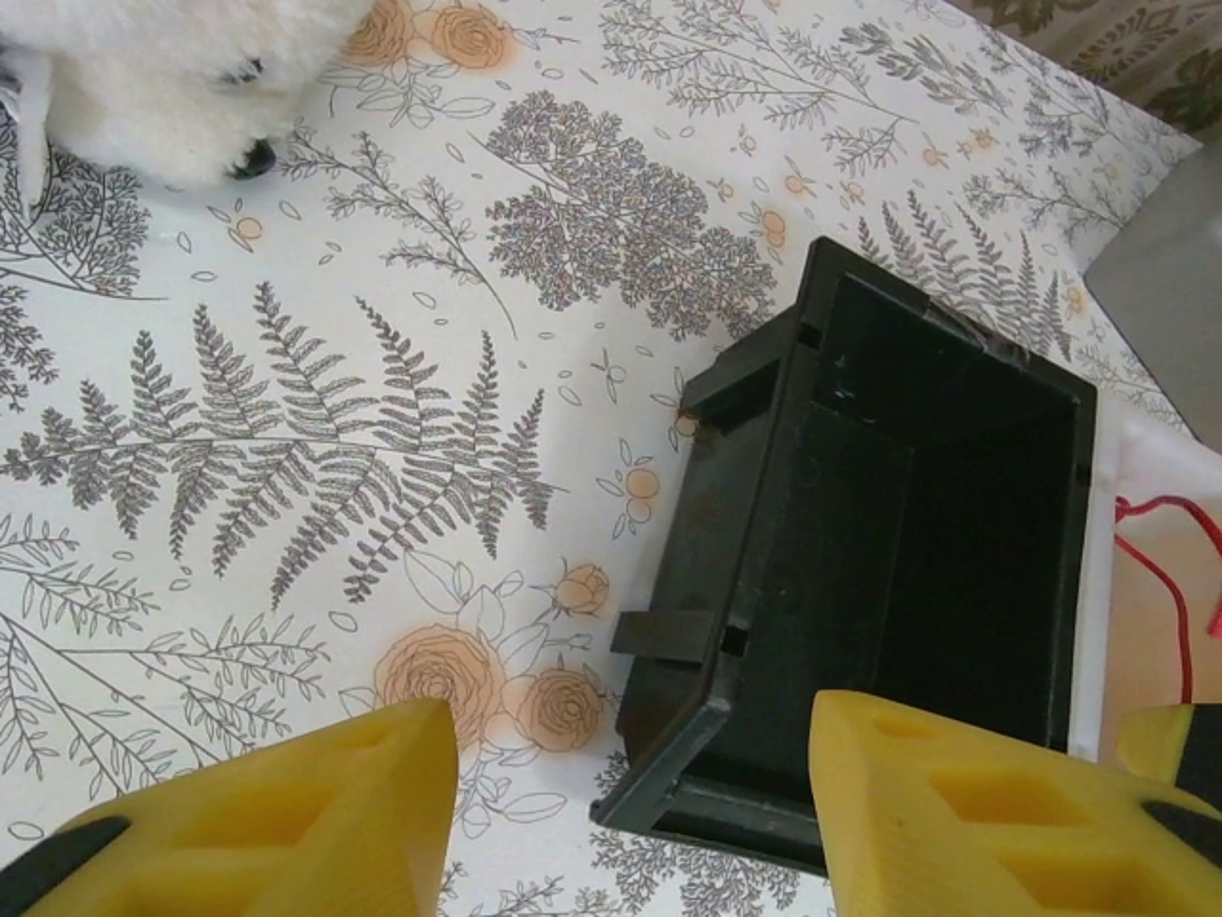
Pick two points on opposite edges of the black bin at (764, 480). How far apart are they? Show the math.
Real size ~ 12.9 cm
Edge pixels: (672, 522), (1077, 613)
Size in pixels = sqrt((1077 - 672)**2 + (613 - 522)**2) = 415 px
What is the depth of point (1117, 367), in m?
0.384
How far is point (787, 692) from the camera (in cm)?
27.2
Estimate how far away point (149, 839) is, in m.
0.062
